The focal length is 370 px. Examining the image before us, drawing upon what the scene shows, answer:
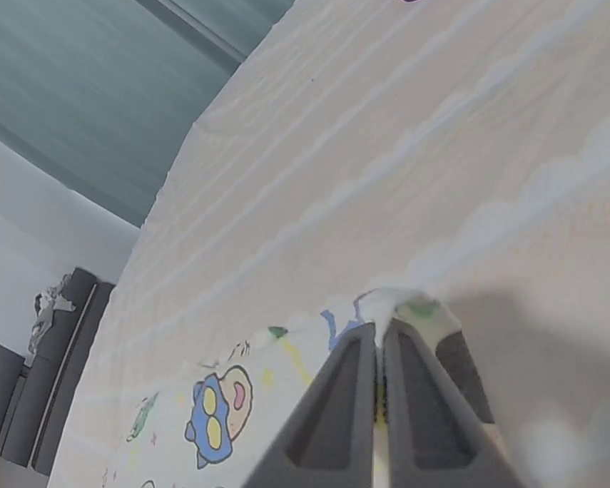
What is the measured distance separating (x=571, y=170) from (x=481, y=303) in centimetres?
5.5

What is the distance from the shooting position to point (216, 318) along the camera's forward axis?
1.004 feet

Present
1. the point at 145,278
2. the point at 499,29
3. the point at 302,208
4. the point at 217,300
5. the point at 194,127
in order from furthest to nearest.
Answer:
1. the point at 194,127
2. the point at 145,278
3. the point at 217,300
4. the point at 302,208
5. the point at 499,29

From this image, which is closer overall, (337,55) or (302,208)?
(302,208)

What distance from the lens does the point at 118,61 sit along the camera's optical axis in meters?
1.494

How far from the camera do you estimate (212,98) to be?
1.600 meters

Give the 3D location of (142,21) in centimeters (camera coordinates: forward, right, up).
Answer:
(133.0, -73.0, 88.3)

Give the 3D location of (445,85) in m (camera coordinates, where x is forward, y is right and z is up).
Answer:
(0.181, 0.078, 0.086)

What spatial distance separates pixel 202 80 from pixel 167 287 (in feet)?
4.344

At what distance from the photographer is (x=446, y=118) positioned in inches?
6.69

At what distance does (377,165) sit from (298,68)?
0.344 meters

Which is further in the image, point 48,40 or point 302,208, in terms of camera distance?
point 48,40

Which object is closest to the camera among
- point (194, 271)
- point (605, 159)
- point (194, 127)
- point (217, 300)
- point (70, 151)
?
point (605, 159)

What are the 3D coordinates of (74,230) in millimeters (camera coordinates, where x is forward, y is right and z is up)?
(2222, -1453, 14)

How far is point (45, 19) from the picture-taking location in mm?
1347

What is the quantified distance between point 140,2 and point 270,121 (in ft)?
4.327

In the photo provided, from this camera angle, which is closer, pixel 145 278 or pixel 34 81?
pixel 145 278

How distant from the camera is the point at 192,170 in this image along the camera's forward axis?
2.601 feet

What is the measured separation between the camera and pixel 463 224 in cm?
13.8

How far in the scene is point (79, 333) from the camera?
2.071 metres

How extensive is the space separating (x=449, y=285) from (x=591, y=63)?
105mm

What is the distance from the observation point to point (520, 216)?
0.382ft

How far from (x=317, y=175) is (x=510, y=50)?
157 mm
